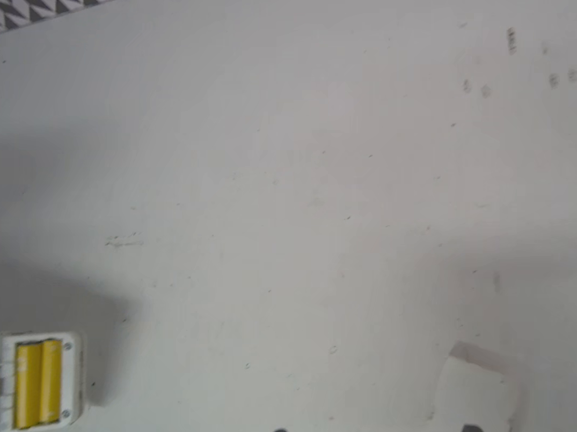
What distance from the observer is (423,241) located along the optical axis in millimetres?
192

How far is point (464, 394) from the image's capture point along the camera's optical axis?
0.494ft

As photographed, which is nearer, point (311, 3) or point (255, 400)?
point (255, 400)

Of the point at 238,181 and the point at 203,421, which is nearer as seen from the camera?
the point at 203,421

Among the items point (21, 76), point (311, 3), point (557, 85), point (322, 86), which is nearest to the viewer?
point (557, 85)

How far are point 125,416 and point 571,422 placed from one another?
250 mm

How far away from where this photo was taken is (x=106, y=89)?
1.425ft

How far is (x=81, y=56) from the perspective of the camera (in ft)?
1.62

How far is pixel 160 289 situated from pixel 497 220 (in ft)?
0.75

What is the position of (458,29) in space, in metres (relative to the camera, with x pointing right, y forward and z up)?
(0.121, 0.246, 0.124)

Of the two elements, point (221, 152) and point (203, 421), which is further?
point (221, 152)

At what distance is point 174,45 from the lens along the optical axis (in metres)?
0.41

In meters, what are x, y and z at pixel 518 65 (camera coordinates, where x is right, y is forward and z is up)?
(0.146, 0.210, 0.090)

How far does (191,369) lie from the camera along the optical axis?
0.761ft

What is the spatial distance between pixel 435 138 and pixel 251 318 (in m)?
0.16

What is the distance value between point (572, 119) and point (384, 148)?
0.11 metres

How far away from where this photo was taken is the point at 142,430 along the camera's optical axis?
231 millimetres

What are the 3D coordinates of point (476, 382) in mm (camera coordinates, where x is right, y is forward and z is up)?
(88, 150, -74)

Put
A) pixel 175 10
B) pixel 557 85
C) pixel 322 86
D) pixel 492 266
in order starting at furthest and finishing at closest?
1. pixel 175 10
2. pixel 322 86
3. pixel 557 85
4. pixel 492 266

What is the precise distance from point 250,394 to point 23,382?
12.8 centimetres

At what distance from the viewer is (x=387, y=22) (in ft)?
0.93

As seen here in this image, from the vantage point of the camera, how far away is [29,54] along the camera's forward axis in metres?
0.56
